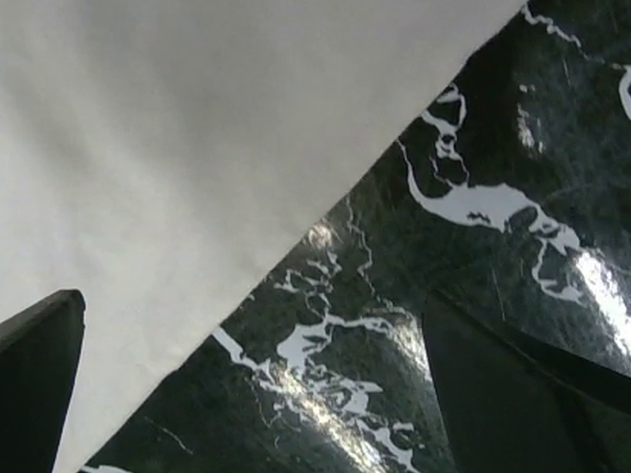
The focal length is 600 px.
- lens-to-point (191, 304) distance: 21 cm
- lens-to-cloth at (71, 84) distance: 16 cm
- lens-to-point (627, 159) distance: 16 cm
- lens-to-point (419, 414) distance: 23 cm
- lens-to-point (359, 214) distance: 18 cm
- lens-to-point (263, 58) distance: 15 cm
